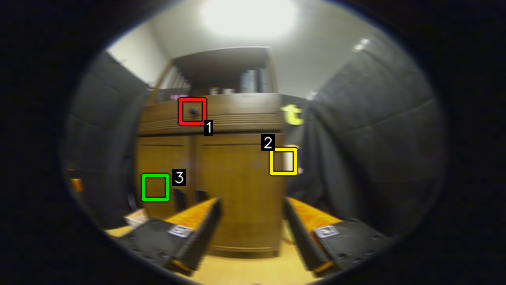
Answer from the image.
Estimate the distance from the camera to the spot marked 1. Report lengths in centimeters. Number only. 35.4
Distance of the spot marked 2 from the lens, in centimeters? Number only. 35.9
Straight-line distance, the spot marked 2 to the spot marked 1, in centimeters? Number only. 32.7
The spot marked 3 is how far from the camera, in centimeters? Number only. 32.9
